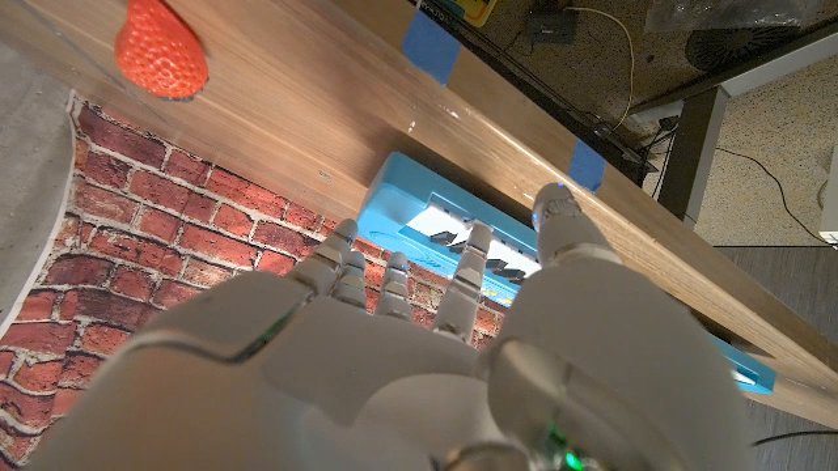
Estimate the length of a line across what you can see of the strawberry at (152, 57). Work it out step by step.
Physical span ~ 4.1 cm
Opposite edges: (130, 80), (186, 24)
Span in the image = sqrt((186 - 130)**2 + (80 - 24)**2) = 79 px
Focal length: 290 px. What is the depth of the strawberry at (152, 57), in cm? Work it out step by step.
Depth = focal length * physical span / span in the image = 290 * 4.1 / 79 = 15.1 cm
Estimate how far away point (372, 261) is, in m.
0.86
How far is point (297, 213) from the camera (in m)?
0.79
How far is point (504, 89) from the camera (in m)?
0.14
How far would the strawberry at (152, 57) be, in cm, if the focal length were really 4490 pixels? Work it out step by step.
Depth = focal length * physical span / span in the image = 4490 * 4.1 / 79 = 233.0 cm
